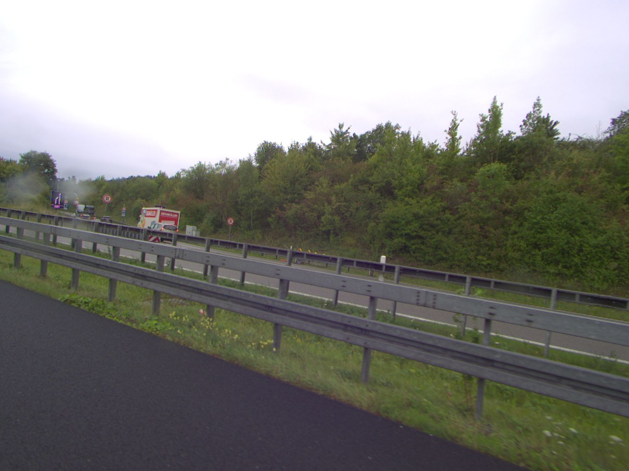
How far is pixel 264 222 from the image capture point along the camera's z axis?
4307cm

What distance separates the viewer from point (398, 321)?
7.60 m

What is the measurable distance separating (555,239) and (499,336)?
63.7ft

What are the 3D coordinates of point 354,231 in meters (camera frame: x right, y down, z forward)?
(3.58, -0.34, 34.80)

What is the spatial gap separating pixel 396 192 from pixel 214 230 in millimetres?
27798

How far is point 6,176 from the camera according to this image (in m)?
56.5

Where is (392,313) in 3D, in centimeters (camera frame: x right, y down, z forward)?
(170, 165, 851)

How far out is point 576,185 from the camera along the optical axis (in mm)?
24532

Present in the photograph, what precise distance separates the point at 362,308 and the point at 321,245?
26.6 metres

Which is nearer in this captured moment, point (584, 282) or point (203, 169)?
point (584, 282)

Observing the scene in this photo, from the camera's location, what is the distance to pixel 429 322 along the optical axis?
7984mm

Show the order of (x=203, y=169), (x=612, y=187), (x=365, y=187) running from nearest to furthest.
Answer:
1. (x=612, y=187)
2. (x=365, y=187)
3. (x=203, y=169)

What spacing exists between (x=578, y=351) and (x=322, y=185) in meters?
36.6

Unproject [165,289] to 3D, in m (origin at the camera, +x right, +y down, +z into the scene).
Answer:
(-2.35, 0.82, 6.04)

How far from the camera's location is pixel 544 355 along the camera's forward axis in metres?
6.48

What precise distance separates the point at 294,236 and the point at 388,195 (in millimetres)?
10047

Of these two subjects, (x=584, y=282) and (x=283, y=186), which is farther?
(x=283, y=186)

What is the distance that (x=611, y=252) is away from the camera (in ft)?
73.1

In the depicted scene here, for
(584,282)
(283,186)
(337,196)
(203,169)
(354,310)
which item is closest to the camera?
(354,310)

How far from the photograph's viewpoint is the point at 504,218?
2628 cm

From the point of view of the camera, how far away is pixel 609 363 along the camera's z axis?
614 centimetres

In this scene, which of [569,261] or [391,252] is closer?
[569,261]

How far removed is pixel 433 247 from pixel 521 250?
5891mm
